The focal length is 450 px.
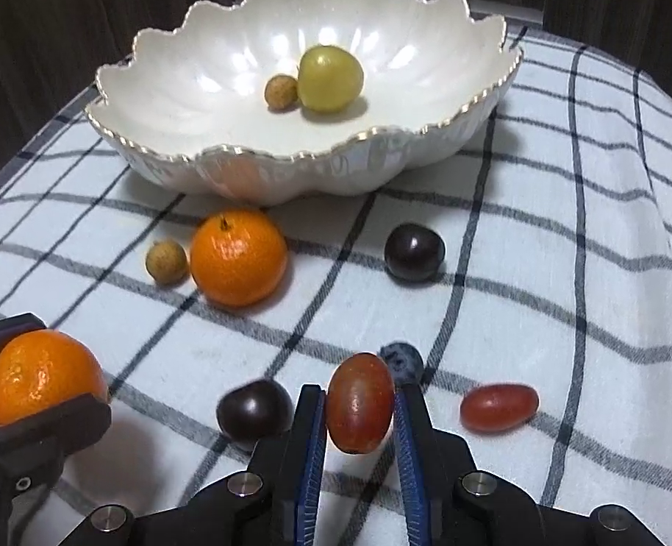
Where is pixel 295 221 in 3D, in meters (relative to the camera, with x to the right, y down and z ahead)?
(-0.023, -0.028, 0.249)

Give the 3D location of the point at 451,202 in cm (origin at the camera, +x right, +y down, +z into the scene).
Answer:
(6.4, -3.9, 24.5)

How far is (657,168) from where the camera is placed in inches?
9.63

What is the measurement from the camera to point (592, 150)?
26.2 cm

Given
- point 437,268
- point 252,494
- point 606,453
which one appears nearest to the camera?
point 252,494

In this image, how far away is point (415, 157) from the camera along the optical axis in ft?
0.704

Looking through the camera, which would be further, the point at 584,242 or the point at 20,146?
the point at 20,146

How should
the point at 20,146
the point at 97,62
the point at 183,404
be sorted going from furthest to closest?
the point at 97,62 > the point at 20,146 > the point at 183,404

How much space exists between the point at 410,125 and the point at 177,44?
210 millimetres

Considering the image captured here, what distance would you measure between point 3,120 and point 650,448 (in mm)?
1073

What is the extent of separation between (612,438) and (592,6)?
0.693 meters

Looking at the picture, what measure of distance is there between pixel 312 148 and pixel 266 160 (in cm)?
10.1

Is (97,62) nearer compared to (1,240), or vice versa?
(1,240)

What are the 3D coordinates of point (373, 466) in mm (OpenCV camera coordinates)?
(13, 72, 157)

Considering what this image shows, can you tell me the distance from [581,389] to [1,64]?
1.042 meters

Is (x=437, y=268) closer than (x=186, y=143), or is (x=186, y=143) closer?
(x=437, y=268)

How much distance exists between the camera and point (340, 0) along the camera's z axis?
1.170ft

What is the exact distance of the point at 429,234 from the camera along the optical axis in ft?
0.672

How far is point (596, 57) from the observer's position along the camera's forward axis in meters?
0.355

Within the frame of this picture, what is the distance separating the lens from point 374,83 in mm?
335

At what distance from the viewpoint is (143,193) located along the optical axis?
280mm

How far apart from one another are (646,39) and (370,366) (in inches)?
29.74

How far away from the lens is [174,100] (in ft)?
1.058
